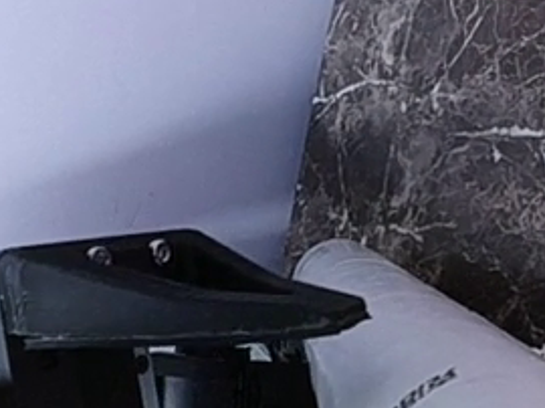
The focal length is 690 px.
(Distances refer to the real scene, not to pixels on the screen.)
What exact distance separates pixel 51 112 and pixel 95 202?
0.097 m

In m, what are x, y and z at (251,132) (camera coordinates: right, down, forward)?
(-0.021, -0.071, 0.688)

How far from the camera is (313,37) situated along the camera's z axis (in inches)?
27.12

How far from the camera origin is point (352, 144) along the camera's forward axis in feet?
1.837

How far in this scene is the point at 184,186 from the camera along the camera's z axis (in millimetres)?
677

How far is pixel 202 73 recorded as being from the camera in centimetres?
66.6

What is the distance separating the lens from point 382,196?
49.8 cm

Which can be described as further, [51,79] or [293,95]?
[293,95]

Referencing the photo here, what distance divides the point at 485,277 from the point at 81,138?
421mm

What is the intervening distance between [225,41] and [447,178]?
0.326 metres

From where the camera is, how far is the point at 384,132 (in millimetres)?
508

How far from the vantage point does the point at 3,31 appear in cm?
60.8

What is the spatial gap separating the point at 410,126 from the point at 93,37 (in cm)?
32.8

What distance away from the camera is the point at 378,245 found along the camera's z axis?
0.493m

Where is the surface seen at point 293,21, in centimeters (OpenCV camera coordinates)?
(1.8, -18.3, 68.2)

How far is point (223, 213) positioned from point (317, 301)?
55.8 cm

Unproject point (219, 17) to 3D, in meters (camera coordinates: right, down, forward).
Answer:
(-0.055, -0.182, 0.662)

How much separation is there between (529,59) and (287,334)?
0.277 meters

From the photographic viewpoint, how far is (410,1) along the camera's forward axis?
0.498 meters
